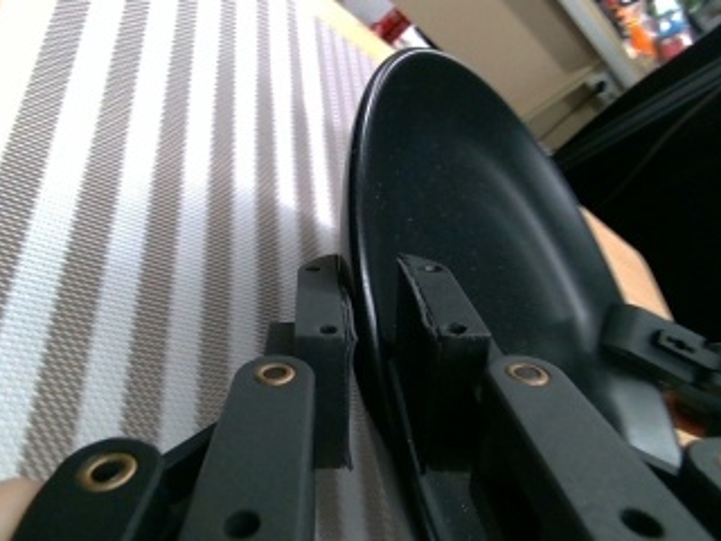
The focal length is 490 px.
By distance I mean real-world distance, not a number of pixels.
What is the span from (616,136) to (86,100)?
1618 millimetres

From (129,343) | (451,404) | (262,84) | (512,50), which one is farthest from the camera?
(512,50)

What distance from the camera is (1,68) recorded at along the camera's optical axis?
14.7cm

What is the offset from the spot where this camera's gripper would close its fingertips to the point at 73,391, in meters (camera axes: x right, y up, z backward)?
(-0.078, -0.024, -0.010)

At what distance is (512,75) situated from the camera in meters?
1.827

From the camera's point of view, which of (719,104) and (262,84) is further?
(719,104)

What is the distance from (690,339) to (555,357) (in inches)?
2.54

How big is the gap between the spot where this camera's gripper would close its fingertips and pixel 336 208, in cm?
13.9

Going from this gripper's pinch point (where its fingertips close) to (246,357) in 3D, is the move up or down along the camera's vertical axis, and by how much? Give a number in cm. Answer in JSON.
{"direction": "down", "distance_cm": 2.3}

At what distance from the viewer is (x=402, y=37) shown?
2.326 meters

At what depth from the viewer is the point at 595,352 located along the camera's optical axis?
0.234 m

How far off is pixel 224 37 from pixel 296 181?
84mm

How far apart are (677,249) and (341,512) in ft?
4.981

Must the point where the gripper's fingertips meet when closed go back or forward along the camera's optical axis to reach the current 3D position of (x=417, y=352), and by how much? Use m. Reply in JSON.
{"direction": "back", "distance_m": 0.028}

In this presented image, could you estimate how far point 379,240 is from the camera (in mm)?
170

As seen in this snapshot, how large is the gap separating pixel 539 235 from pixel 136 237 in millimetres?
185

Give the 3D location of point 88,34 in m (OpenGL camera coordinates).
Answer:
(-0.104, 0.090, -0.179)

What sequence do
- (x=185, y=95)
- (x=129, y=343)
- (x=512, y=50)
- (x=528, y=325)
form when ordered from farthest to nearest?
(x=512, y=50), (x=528, y=325), (x=185, y=95), (x=129, y=343)

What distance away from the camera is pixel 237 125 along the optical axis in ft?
0.717

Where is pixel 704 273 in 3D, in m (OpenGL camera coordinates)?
(0.896, -0.009, -1.336)

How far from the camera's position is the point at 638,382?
23.1 cm

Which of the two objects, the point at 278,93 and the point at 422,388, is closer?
the point at 422,388

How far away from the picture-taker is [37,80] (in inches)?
6.09

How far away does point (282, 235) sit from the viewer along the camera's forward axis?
20.9 centimetres

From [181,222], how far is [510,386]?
138 millimetres

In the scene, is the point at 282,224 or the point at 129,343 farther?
the point at 282,224

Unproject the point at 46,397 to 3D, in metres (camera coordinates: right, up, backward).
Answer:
(-0.080, -0.032, -0.119)
